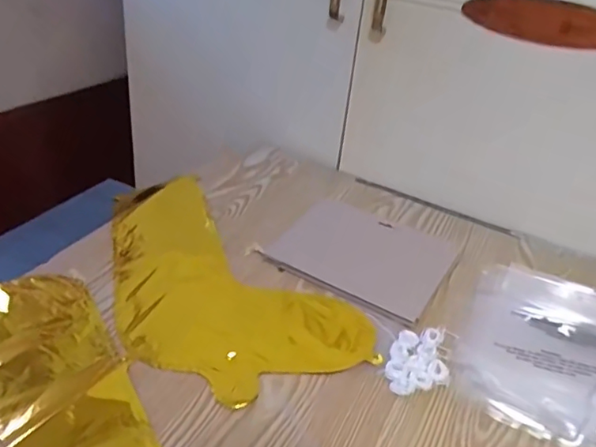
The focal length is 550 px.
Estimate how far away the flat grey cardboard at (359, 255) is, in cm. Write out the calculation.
Edge pixels: (293, 225), (438, 287)
Physical size: about 19.5 cm
Apparent size = sqrt((438 - 293)^2 + (287 - 225)^2) = 158 px
Distance from the camera = focal length * physical size / apparent size = 550 * 19.5 / 158 = 67.9 cm
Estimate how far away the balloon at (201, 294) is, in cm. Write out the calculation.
Edge pixels: (122, 195), (342, 370)
Physical size: about 31.8 cm
Apparent size = sqrt((342 - 122)^2 + (370 - 195)^2) = 281 px
Distance from the camera = focal length * physical size / apparent size = 550 * 31.8 / 281 = 62.2 cm
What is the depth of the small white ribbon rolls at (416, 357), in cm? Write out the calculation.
Edge pixels: (407, 329), (407, 395)
Physical size: about 6.4 cm
Apparent size = 395 - 329 = 66 px
Distance from the camera = focal length * physical size / apparent size = 550 * 6.4 / 66 = 53.3 cm
